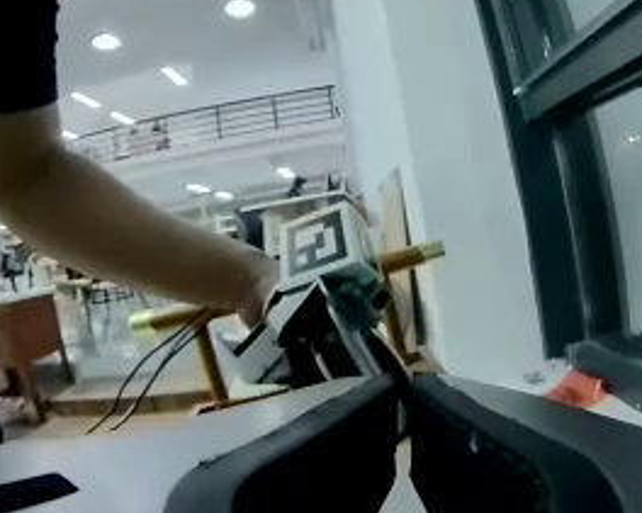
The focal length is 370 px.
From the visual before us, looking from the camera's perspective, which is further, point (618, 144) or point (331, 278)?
point (618, 144)

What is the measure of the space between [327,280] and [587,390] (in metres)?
0.703

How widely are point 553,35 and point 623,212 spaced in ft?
1.634

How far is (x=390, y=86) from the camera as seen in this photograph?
0.866 meters

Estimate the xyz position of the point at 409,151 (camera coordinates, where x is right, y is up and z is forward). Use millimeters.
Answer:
(199, 238, 799)

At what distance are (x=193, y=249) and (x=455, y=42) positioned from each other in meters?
0.793

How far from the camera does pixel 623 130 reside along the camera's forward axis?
2.376ft

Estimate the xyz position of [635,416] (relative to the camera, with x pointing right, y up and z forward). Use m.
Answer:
(0.558, -0.326, 0.515)

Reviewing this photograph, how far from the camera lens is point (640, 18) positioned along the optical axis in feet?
1.056

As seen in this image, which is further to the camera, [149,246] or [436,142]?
[436,142]

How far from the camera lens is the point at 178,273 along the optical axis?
0.332 m

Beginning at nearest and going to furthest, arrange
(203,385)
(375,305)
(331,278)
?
(331,278) → (375,305) → (203,385)

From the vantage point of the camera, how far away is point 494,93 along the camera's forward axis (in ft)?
2.493

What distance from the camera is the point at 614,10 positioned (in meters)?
0.363

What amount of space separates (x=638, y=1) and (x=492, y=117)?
45.6 cm

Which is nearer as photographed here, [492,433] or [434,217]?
[492,433]

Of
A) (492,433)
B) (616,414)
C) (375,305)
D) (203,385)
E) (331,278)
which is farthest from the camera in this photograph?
(203,385)

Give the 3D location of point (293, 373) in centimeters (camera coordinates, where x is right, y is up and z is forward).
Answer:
(-2.4, -9.3, 29.8)

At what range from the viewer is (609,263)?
0.755 metres

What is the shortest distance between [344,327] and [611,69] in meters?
0.577

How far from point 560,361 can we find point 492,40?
2.702 ft

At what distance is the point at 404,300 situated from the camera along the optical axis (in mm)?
1115

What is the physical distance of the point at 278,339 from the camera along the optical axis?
28.1cm
